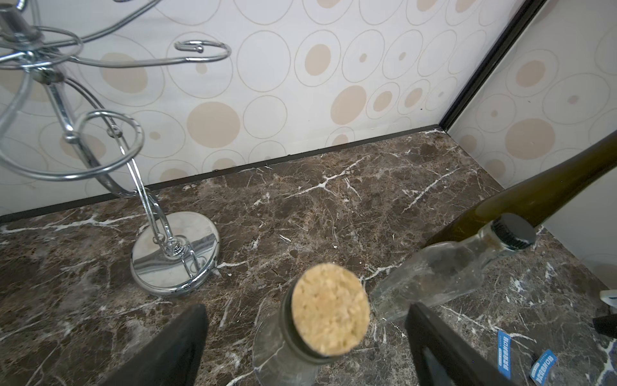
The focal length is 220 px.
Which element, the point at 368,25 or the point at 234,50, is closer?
the point at 234,50

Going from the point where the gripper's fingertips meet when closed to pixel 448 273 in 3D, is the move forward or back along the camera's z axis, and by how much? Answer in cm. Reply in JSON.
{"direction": "forward", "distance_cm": 13.5}

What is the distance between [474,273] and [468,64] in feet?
2.13

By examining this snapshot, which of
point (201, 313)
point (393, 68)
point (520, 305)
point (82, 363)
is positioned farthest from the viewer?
point (393, 68)

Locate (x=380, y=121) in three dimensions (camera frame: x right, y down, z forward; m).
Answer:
(0.226, -0.200, 0.657)

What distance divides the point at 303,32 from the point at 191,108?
247 millimetres

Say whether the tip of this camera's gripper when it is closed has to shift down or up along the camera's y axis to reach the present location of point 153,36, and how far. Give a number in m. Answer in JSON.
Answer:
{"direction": "up", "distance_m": 0.265}

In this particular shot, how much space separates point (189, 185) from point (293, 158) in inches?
10.05

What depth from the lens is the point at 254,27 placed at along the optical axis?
14.10 inches

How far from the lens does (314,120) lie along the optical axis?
1.818ft

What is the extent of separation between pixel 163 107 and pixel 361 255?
0.46 metres

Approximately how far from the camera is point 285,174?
20.89 inches

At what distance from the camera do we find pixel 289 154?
0.60m

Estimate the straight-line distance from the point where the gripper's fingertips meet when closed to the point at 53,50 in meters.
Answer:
0.23

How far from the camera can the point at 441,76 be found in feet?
2.02

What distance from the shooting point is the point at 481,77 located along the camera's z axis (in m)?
0.64

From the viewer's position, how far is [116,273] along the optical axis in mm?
363

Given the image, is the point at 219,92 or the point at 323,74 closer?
the point at 219,92

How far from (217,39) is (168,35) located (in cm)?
6.9

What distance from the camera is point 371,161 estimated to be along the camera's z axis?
1.963 feet

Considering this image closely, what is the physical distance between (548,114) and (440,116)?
0.858ft

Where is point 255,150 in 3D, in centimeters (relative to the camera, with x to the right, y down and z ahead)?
(-12.8, -9.8, 54.8)

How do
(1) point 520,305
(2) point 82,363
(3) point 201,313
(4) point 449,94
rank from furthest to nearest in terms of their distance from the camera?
(4) point 449,94, (1) point 520,305, (2) point 82,363, (3) point 201,313

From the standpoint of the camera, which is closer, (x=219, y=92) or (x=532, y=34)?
(x=219, y=92)

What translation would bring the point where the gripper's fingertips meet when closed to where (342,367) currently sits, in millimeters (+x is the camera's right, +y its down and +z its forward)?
(56, 201, 236)

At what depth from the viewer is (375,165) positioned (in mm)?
592

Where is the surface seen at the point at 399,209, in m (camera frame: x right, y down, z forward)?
(0.224, 0.039, 0.517)
